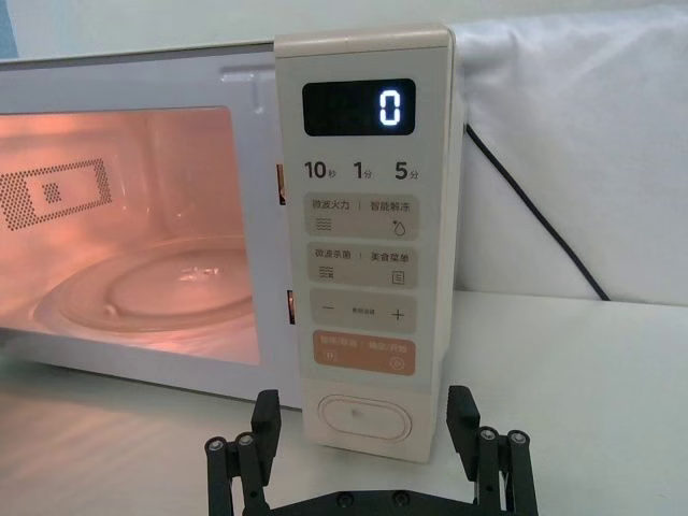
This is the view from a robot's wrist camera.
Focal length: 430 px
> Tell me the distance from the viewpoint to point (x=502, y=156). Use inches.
18.1
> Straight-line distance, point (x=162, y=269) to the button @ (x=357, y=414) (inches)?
11.7
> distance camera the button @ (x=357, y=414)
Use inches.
10.0
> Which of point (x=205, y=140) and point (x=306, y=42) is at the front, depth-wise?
point (x=306, y=42)
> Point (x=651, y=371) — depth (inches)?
14.0
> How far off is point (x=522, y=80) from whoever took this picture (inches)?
16.7
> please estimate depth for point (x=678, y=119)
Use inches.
15.5
